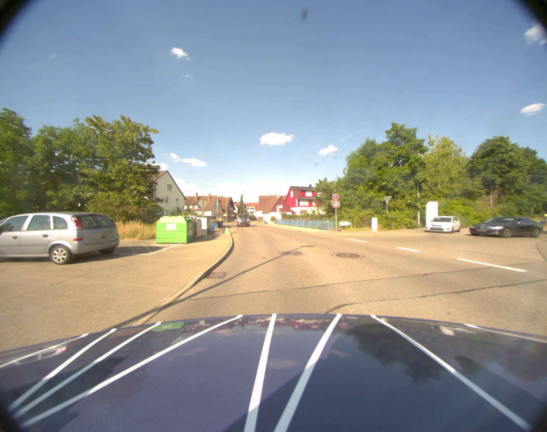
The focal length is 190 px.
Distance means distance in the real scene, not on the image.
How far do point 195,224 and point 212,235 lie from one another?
411cm

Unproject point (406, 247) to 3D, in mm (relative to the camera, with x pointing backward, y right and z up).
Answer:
(-9503, 6521, -1430)

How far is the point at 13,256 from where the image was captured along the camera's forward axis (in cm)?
569

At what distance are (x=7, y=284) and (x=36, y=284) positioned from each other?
0.66 m

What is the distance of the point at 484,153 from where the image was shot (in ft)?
145

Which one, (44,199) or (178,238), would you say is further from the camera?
(44,199)

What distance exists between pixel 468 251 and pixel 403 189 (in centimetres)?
1603

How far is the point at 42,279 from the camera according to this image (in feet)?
16.4

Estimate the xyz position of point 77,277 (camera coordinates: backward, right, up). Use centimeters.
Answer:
(-513, -526, -158)

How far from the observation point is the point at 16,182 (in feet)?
54.4

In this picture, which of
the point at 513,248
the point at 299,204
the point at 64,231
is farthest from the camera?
the point at 299,204

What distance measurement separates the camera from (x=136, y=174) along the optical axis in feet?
65.3

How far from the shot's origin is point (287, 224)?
30551 mm

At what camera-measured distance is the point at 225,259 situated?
744 cm

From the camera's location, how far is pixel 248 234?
16808 millimetres

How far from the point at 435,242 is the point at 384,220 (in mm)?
6478

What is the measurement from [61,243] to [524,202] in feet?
242

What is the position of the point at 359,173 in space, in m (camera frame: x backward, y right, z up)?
(-23.15, 10.29, 5.41)

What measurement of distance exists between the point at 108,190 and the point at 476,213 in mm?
41664

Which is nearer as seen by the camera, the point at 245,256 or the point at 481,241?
the point at 245,256

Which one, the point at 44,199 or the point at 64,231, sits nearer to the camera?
the point at 64,231

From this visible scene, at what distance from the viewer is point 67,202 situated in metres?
17.5

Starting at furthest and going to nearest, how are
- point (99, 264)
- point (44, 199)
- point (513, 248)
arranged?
point (44, 199) > point (513, 248) > point (99, 264)
